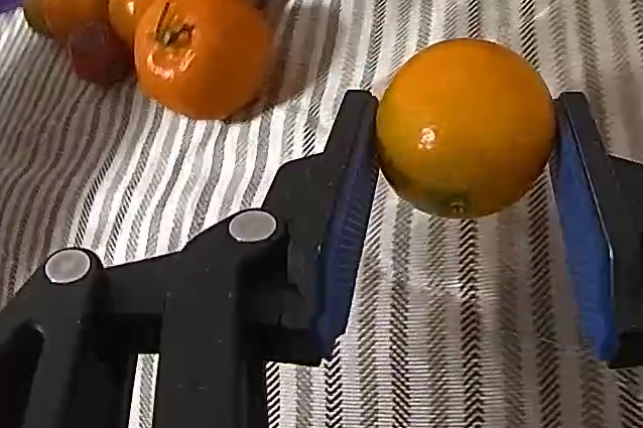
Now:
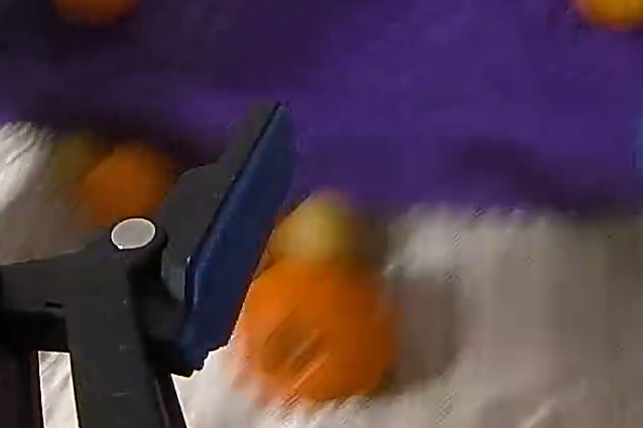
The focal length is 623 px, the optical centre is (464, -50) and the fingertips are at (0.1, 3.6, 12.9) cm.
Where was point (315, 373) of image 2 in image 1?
[188, 65]
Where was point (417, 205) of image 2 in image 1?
out of view
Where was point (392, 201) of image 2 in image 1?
out of view
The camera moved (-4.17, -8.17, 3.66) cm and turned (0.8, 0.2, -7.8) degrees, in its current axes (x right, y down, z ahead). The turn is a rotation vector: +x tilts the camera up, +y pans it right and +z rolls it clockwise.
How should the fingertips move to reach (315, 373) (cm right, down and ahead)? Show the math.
Same point in image 1: (188, 65)
Lens distortion: too large to triangulate
Depth ≈ 11.9 cm
Right of the camera ≈ -3.5 cm
Down from the camera ≈ 10.0 cm
Offset = (right, down, depth) - fingertips = (-3.5, 10.0, 11.9) - (0.1, 3.6, 12.9) = (-3.6, 6.4, -1.0) cm
Between the fingers? no
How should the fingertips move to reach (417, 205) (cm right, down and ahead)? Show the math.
Same point in image 1: out of view, so can't triangulate
Depth ≈ 17.7 cm
Right of the camera ≈ -1.4 cm
Down from the camera ≈ 7.7 cm
Offset = (right, down, depth) - fingertips = (-1.4, 7.7, 17.7) - (0.1, 3.6, 12.9) = (-1.5, 4.1, 4.8) cm
Between the fingers? no
